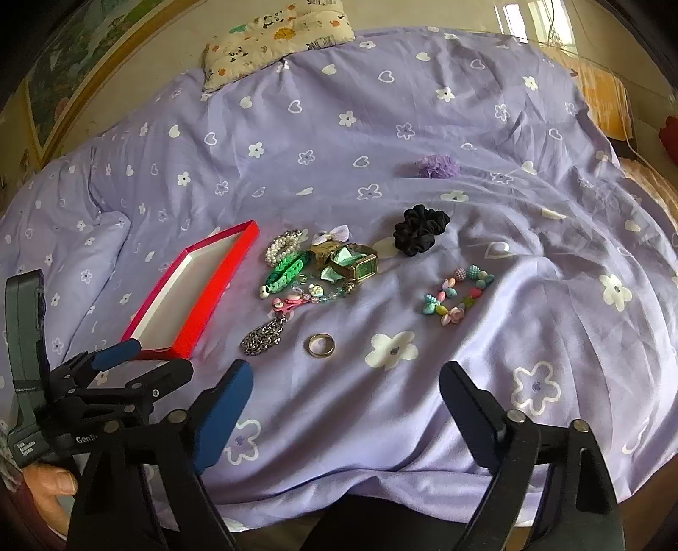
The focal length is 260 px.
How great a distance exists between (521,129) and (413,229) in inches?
17.78

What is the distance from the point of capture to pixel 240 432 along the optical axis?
0.174 metres

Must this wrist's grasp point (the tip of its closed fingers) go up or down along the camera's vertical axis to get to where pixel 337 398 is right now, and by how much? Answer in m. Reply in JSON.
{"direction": "down", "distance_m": 0.042}

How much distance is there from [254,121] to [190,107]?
0.701 feet

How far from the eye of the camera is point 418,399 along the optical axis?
15.4 cm

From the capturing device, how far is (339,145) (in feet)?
1.820

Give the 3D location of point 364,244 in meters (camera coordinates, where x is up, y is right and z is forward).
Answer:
(0.058, 0.026, 0.326)

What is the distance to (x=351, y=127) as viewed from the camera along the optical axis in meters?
0.540

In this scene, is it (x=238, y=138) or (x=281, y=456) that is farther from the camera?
(x=238, y=138)

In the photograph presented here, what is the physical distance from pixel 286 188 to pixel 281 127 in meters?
0.204

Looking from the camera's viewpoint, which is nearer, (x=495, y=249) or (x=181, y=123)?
(x=495, y=249)

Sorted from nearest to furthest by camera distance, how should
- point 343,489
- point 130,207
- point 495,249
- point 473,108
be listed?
point 343,489 → point 495,249 → point 473,108 → point 130,207

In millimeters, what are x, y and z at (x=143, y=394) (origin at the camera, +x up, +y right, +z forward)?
(-60, -117, 109)

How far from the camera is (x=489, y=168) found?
404 millimetres

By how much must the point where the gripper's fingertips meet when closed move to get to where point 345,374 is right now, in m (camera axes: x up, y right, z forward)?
(-0.027, 0.000, 0.063)

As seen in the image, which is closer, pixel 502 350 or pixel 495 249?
pixel 502 350

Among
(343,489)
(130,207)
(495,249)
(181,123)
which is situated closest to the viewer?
(343,489)

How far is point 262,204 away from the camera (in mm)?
522

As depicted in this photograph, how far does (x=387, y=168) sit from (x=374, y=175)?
3.4cm

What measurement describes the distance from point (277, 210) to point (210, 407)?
0.461m

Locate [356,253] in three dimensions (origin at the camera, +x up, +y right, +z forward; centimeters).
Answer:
(4.6, 1.5, 31.9)

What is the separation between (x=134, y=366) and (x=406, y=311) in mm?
358

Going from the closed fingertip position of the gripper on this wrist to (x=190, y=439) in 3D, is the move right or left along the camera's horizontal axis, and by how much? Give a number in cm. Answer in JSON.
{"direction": "left", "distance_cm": 4.9}

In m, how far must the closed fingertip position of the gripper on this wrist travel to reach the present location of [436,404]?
0.075

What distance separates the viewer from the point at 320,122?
54.9cm

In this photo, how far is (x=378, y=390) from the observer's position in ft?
0.554

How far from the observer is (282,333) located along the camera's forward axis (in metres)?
0.252
